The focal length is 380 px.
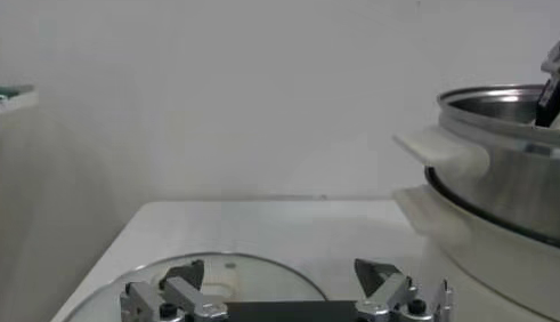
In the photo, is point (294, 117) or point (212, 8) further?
point (294, 117)

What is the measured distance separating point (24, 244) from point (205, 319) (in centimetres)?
72.2

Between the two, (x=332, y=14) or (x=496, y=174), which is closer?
(x=496, y=174)

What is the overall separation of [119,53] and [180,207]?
27.1 cm

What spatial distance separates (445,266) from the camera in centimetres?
33.0

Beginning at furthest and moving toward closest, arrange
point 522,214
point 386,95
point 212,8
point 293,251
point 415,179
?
point 415,179, point 386,95, point 212,8, point 293,251, point 522,214

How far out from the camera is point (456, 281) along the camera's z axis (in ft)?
1.035

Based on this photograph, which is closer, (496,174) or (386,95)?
(496,174)

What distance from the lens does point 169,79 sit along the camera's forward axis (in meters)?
0.608

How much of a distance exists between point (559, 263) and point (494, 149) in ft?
0.265

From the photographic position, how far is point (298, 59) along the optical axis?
0.603 m

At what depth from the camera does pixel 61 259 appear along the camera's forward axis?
70.5 cm

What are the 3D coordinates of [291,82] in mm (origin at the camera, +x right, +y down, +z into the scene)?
(18, -126, 614)

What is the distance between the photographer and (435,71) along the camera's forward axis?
24.16 inches

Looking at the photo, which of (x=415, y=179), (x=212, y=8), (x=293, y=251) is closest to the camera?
(x=293, y=251)

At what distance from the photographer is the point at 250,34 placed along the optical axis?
59.0 centimetres

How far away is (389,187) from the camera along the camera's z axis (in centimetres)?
67.4

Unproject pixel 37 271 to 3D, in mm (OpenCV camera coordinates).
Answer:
(-486, 219, 711)

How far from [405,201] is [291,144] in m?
0.324

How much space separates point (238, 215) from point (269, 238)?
0.090m

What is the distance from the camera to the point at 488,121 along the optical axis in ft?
0.870

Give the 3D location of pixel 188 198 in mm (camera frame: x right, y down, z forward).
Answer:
(-166, 67, 672)

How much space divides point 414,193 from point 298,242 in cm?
22.2
